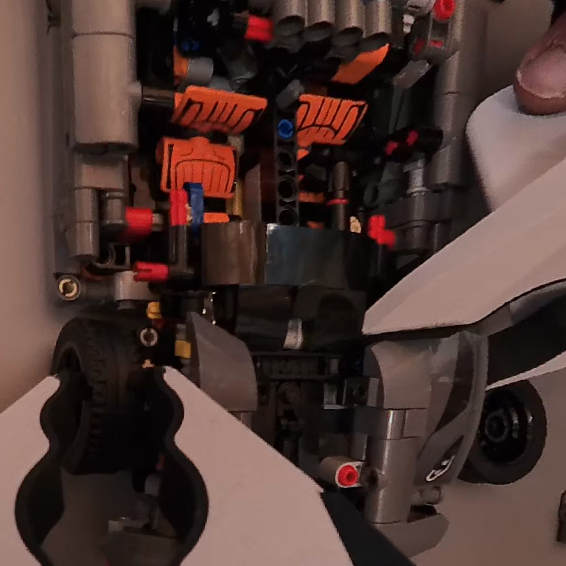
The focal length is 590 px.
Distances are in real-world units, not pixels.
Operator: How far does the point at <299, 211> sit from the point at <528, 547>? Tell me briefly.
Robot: approx 174 mm
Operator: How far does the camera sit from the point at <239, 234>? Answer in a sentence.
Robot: That's 162 mm.
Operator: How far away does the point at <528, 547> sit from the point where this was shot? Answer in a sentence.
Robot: I'd estimate 259 mm.
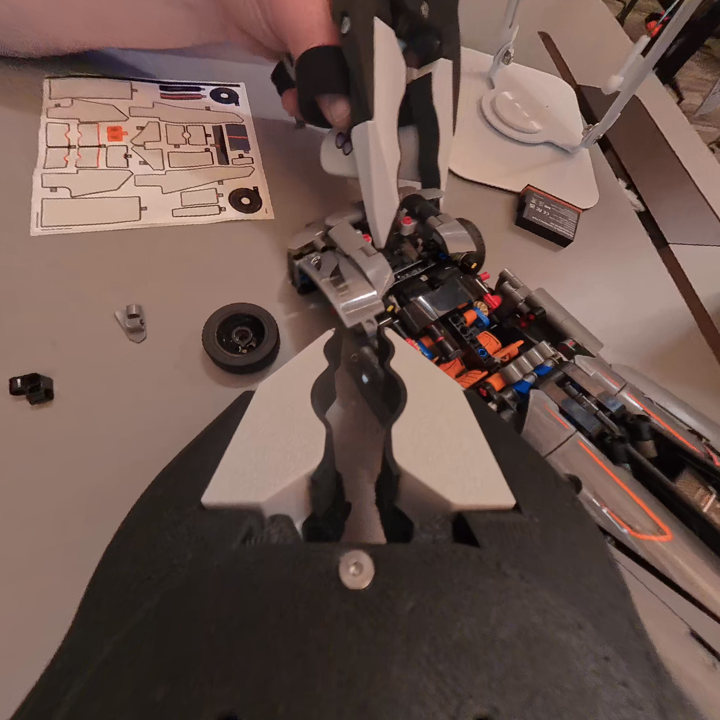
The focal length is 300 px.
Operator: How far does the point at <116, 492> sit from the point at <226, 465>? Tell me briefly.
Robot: approx 128 mm
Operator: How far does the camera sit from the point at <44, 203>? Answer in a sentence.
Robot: That's 199 mm.
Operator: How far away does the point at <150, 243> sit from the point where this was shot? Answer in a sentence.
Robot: I'd estimate 203 mm.
